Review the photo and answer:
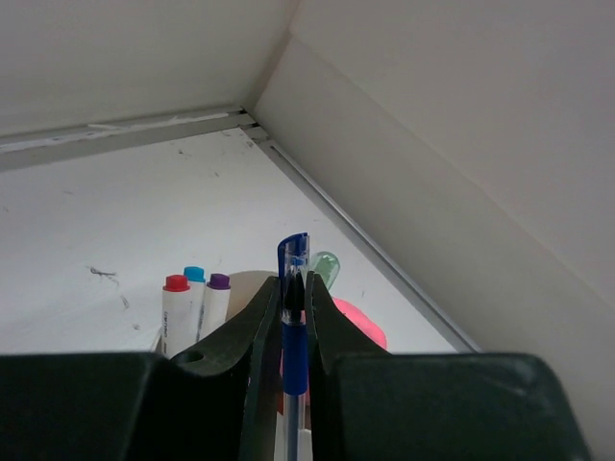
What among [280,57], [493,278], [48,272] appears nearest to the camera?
[48,272]

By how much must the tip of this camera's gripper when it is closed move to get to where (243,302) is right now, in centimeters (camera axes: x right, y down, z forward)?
(-3.3, 2.0, 6.9)

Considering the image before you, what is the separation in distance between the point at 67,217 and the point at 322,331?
0.293 metres

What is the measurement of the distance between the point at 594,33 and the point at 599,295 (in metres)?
0.261

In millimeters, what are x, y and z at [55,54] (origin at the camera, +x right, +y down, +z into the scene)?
(-212, -150, 314)

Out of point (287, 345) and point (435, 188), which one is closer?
point (287, 345)

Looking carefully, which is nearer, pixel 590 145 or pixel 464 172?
pixel 590 145

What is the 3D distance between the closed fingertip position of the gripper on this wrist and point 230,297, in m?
0.075

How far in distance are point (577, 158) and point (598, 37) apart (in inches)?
4.20

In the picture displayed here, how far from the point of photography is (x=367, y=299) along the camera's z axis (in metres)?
0.418

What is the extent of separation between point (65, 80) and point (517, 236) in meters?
0.487

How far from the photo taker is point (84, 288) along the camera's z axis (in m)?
0.273

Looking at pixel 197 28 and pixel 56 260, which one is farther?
pixel 197 28

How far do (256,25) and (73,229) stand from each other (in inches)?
12.51

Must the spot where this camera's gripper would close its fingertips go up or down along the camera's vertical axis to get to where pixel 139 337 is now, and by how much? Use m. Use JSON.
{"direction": "down", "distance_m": 0.056}

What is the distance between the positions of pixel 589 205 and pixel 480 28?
0.208 meters

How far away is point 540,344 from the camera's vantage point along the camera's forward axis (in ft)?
1.499

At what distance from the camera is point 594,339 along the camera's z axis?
0.422 meters

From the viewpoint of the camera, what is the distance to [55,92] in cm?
34.2

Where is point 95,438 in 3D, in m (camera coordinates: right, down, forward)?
(-0.017, 0.016, 0.029)

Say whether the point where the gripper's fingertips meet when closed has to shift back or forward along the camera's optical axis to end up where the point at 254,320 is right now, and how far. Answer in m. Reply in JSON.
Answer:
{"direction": "back", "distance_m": 0.052}

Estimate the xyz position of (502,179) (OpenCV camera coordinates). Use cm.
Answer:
(21.3, -6.0, 41.6)

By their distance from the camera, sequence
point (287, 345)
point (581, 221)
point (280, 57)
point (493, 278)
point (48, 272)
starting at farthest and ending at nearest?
point (280, 57) → point (493, 278) → point (581, 221) → point (48, 272) → point (287, 345)

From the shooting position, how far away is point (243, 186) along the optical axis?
1.424ft

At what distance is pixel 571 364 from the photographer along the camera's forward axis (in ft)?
1.459

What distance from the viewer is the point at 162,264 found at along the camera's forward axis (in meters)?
0.318

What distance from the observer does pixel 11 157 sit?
0.315m
